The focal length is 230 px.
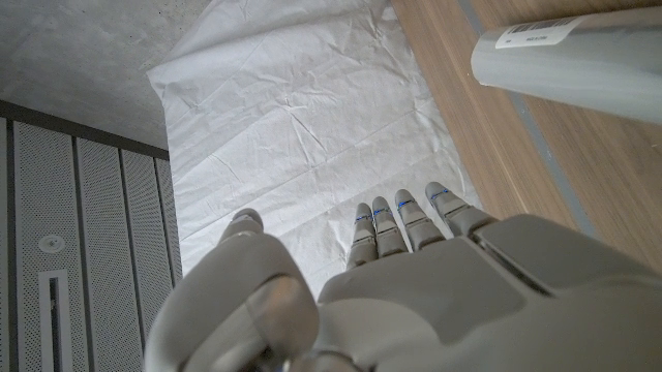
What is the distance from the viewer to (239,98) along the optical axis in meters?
0.727

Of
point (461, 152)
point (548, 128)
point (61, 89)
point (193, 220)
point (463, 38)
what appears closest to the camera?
point (548, 128)

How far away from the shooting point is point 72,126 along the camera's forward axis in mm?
1194

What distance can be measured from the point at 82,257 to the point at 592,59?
1.618 meters

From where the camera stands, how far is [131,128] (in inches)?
53.74

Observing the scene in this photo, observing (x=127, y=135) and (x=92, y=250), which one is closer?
(x=92, y=250)

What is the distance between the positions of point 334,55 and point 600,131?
57.1cm

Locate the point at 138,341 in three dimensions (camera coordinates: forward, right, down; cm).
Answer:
(113.4, -96.0, 65.6)

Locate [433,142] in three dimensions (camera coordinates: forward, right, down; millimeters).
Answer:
(528, 235, -117)

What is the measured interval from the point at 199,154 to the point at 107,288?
2.948 ft

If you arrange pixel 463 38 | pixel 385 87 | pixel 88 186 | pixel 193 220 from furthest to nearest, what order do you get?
pixel 88 186 → pixel 193 220 → pixel 385 87 → pixel 463 38

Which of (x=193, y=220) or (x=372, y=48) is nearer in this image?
(x=372, y=48)

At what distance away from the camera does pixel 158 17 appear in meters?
0.877

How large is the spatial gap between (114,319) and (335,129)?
1.331 metres

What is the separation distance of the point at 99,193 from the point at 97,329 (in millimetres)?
614

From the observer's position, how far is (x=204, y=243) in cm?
68.8

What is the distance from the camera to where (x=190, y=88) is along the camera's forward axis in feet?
2.657

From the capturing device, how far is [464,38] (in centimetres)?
31.5

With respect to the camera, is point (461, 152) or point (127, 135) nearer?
point (461, 152)

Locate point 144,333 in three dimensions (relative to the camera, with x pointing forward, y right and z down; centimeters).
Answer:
(116.7, -95.6, 63.6)

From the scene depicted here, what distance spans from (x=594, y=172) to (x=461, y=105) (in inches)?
9.59

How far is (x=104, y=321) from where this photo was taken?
1046 millimetres

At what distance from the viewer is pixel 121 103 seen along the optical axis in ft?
3.886
